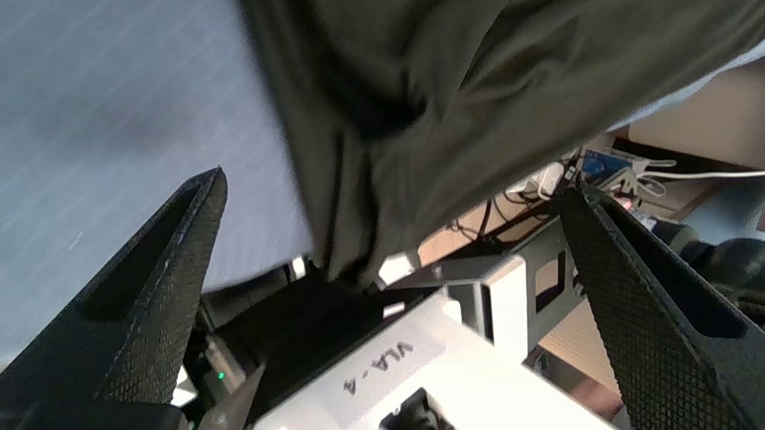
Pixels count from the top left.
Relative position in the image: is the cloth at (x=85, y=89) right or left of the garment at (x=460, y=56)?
Left.
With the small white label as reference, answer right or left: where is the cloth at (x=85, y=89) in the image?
Left.
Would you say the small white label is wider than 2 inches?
No.
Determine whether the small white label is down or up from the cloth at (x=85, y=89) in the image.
Down.
